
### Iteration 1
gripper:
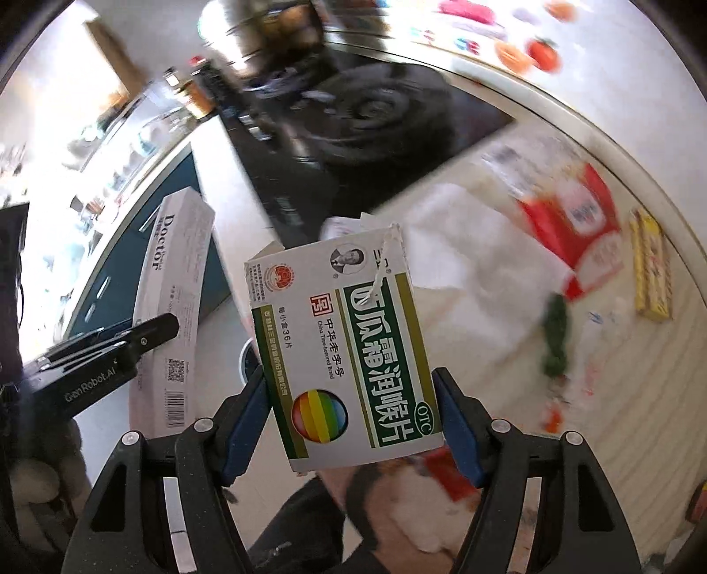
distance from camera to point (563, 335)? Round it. 7 inches.
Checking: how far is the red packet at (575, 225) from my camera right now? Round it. 8 inches.
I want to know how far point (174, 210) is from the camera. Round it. 8 inches.

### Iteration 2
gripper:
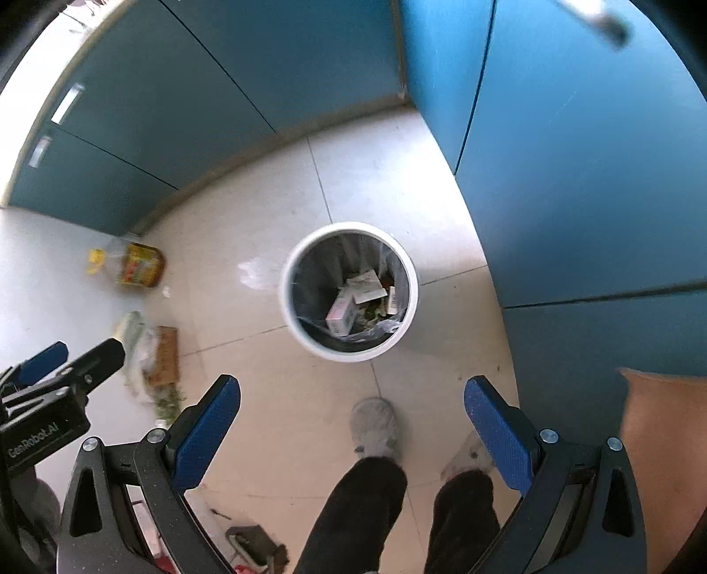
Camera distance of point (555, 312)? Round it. 13 inches.
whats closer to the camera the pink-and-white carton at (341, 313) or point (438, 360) The pink-and-white carton at (341, 313).
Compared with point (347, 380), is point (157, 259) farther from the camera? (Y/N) Y.
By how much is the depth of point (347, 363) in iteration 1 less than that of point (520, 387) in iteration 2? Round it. 19 inches.
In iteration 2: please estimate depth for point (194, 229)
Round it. 33 inches.
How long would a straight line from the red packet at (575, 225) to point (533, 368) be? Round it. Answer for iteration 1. 6 inches.
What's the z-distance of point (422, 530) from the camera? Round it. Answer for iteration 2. 26 inches.
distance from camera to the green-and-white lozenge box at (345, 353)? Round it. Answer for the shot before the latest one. 4 inches.
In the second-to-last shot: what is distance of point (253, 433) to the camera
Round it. 3 inches.
